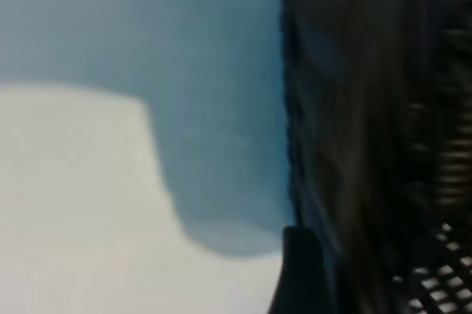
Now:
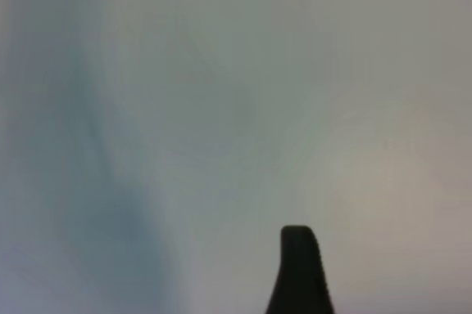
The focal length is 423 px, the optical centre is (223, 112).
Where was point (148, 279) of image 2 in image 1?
out of view
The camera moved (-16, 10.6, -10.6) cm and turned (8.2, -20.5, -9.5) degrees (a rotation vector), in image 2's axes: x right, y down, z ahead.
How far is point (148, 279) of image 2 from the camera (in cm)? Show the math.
Match in image 1: out of view, so can't triangulate
Estimated depth ≈ 26.5 cm
